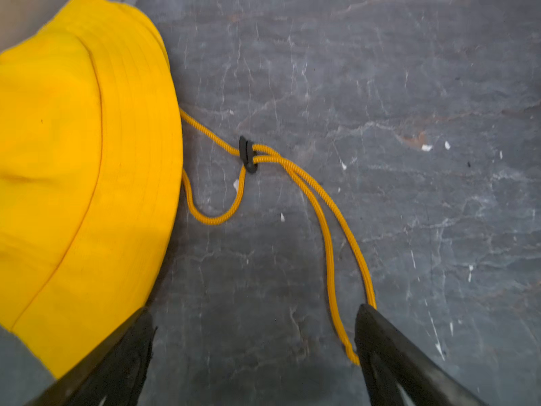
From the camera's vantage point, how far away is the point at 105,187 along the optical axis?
4.86 inches

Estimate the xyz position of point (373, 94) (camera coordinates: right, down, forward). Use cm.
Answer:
(7.6, -7.6, 17.3)

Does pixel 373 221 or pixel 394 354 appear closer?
pixel 394 354

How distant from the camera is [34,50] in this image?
0.506ft

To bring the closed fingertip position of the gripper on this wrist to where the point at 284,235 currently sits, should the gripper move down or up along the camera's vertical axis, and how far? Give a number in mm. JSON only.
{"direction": "up", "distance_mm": 29}

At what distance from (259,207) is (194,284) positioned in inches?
2.21

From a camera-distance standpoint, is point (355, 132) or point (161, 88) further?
point (355, 132)

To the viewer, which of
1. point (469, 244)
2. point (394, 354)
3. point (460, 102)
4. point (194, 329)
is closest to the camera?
point (394, 354)

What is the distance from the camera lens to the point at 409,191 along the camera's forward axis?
149 mm

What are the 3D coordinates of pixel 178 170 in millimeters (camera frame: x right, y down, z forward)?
(-54, -18, 128)

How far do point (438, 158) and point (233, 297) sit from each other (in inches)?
6.08

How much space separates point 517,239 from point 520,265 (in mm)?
14

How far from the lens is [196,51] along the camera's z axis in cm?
18.2

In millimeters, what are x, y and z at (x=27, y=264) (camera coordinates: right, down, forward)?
(-126, 30, 110)

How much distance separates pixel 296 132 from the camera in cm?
16.0

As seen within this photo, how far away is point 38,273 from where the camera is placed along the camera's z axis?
0.11m

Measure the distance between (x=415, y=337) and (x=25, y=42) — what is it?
332 millimetres

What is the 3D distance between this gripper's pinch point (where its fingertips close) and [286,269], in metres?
0.04

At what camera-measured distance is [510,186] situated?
153 mm

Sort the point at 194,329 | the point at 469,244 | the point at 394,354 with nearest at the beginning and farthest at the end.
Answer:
1. the point at 394,354
2. the point at 194,329
3. the point at 469,244

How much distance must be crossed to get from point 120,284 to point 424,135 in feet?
0.68

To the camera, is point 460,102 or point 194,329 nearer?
point 194,329

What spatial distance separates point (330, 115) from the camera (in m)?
0.17

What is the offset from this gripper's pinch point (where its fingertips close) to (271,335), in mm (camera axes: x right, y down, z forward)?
(7, 17, 24)

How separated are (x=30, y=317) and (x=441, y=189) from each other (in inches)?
9.28

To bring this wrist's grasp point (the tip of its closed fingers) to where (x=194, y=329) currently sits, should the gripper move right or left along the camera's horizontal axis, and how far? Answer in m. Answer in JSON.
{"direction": "left", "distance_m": 0.033}

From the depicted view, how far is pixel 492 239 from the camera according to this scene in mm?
142
